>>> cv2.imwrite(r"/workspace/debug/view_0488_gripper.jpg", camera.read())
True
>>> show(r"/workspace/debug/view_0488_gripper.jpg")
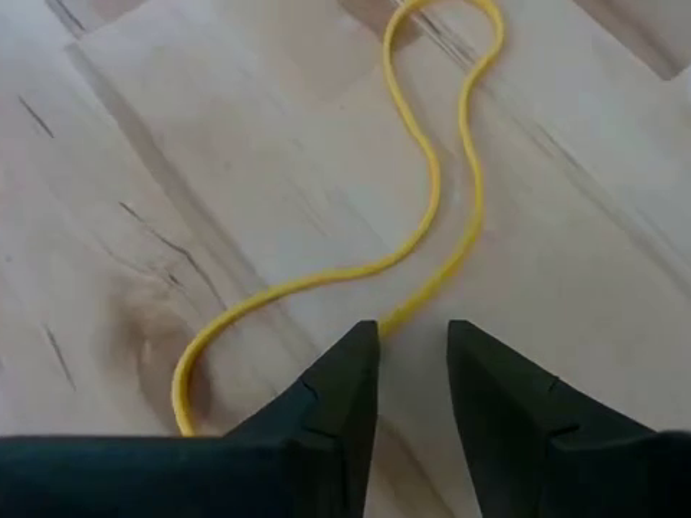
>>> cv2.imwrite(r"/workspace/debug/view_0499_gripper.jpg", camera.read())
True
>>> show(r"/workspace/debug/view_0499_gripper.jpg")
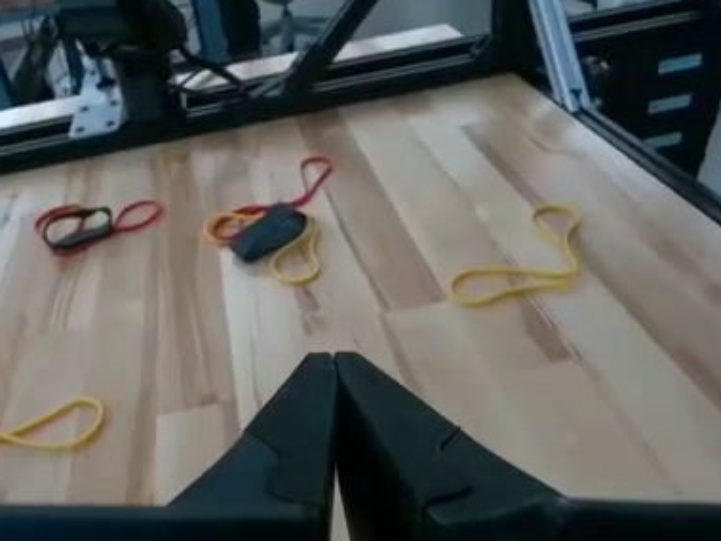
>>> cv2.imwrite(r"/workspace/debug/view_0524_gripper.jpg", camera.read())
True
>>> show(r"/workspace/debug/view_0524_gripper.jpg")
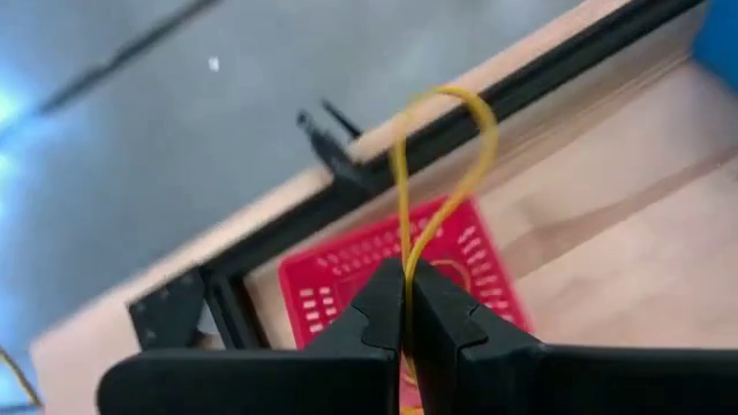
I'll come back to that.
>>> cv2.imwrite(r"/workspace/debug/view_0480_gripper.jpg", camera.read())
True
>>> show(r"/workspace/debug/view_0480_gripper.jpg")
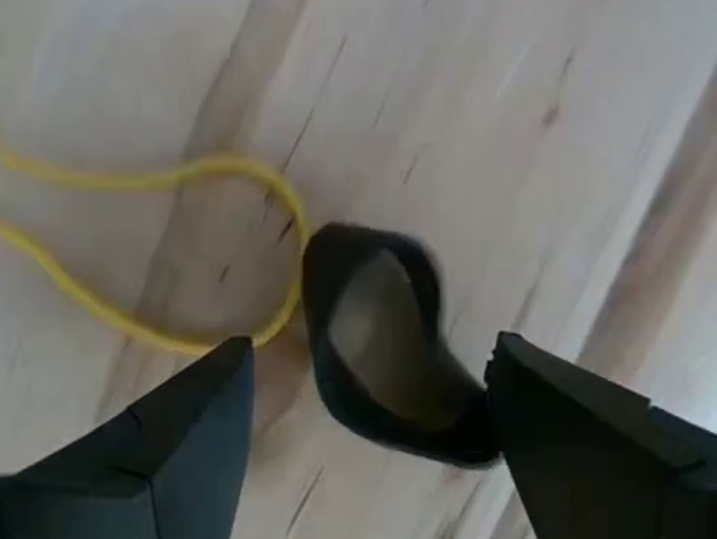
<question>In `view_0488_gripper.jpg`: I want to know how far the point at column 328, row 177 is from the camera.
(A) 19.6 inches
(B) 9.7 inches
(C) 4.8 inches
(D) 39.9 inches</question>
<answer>C</answer>
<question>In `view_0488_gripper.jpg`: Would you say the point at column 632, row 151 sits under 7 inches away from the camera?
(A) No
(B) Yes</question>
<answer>B</answer>
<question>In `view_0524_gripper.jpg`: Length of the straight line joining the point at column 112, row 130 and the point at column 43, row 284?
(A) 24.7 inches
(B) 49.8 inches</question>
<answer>A</answer>
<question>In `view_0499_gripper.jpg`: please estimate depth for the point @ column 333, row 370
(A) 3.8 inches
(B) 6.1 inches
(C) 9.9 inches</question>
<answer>A</answer>
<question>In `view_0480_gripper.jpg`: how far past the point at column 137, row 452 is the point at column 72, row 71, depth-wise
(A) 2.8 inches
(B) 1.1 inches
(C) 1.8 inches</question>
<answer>C</answer>
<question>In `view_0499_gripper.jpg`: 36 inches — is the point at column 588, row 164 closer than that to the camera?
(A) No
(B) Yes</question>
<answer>B</answer>
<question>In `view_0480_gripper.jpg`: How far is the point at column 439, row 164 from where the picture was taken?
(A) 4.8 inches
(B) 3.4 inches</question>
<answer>A</answer>
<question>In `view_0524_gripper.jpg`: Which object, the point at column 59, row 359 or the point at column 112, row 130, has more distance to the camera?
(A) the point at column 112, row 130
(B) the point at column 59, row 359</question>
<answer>A</answer>
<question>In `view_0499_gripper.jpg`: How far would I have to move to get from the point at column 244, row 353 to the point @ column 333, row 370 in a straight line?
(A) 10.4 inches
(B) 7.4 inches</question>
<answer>A</answer>
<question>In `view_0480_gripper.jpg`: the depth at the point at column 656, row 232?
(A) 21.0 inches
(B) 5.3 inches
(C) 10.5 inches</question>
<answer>B</answer>
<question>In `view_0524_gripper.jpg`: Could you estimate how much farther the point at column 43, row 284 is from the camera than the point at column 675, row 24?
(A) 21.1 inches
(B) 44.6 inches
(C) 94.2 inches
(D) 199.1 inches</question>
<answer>B</answer>
